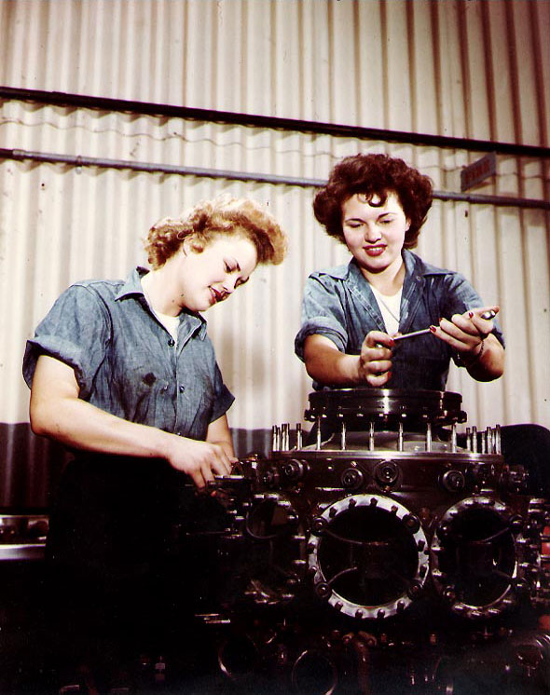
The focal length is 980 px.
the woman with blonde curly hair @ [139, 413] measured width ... 0.41 meters
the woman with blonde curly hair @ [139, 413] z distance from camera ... 2.07 meters
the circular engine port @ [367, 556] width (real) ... 0.21 meters
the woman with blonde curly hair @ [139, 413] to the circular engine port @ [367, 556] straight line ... 0.65 meters
